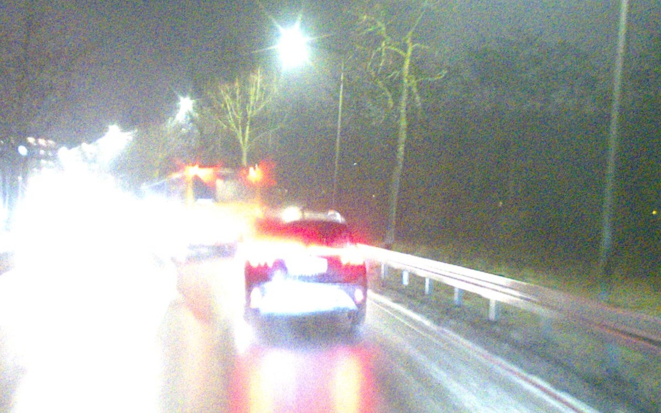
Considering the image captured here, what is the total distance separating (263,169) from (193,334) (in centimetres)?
1882

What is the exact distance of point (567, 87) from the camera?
45203mm

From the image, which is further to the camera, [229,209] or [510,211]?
[510,211]

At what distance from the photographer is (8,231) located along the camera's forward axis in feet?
105

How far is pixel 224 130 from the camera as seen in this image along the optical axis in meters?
45.9

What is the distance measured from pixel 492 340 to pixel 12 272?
15.5 metres

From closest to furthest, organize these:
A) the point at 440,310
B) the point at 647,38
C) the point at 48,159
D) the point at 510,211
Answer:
the point at 440,310
the point at 647,38
the point at 510,211
the point at 48,159

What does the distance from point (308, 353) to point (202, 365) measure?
1.82 metres

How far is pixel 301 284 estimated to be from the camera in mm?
11414

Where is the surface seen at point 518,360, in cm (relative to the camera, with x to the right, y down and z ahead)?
(193, 151, 924)

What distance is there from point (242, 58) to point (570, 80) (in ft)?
54.8

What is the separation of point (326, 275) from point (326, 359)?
3.33 feet

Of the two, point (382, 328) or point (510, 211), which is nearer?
point (382, 328)

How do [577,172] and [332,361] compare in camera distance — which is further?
[577,172]

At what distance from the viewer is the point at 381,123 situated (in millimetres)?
23311

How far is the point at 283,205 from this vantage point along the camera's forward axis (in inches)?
449

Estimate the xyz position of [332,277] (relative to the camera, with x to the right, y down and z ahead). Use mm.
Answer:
(26, 853, 11442)

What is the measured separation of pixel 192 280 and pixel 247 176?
3.78 meters

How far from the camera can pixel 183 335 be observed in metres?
11.5

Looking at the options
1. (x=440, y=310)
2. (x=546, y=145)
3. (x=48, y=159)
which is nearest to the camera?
(x=440, y=310)

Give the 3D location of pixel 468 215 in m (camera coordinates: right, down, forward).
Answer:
(7.50, 0.46, 48.92)

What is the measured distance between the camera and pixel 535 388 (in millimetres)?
8214

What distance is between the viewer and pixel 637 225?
1699 inches
